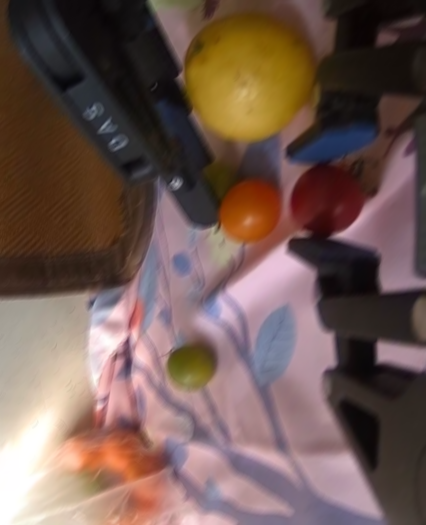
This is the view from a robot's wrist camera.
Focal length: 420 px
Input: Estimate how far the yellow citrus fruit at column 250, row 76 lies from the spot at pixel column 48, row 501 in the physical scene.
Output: The direct distance between the spot at pixel column 48, row 501 and the yellow citrus fruit at column 250, row 76 works out to 13.2 inches.
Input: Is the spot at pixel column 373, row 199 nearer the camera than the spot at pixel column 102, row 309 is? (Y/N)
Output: Y.
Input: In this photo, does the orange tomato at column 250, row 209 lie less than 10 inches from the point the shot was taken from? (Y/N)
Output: Y.
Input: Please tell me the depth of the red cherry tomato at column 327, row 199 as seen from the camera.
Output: The camera depth at the red cherry tomato at column 327, row 199 is 5.4 inches.
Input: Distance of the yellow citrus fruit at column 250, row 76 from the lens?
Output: The yellow citrus fruit at column 250, row 76 lies at roughly 6.6 inches from the camera.
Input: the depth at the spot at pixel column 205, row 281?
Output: The image puts the spot at pixel column 205, row 281 at a depth of 10.2 inches.
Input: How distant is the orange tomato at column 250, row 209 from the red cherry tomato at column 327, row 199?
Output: The direct distance between the red cherry tomato at column 327, row 199 and the orange tomato at column 250, row 209 works out to 2.6 inches.
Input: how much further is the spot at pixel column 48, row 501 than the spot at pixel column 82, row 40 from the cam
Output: The depth of the spot at pixel column 48, row 501 minus the depth of the spot at pixel column 82, row 40 comes out to 6.8 inches.
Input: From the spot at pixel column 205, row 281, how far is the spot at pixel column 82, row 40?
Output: The Euclidean distance from the spot at pixel column 205, row 281 to the spot at pixel column 82, row 40 measures 6.7 inches.
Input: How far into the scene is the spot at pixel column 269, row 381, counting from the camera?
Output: The spot at pixel column 269, row 381 has a depth from the camera of 8.3 inches.
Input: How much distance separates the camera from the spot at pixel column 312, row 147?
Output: In this image, the depth of the spot at pixel column 312, row 147 is roughly 4.9 inches.
